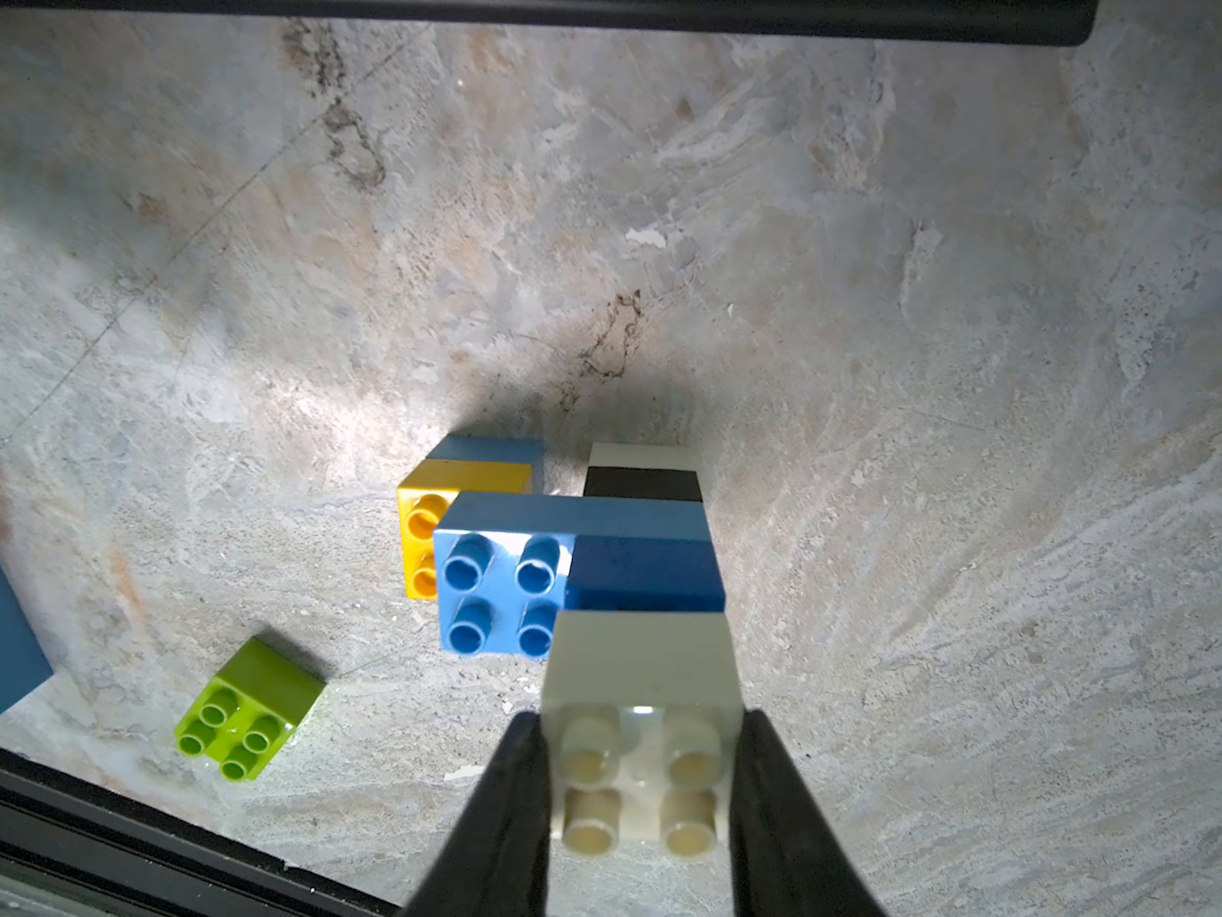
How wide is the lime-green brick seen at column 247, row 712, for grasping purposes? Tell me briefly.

About 1.3 inches, judging by the image.

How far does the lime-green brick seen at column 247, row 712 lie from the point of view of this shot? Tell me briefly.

Close to 7.5 inches.

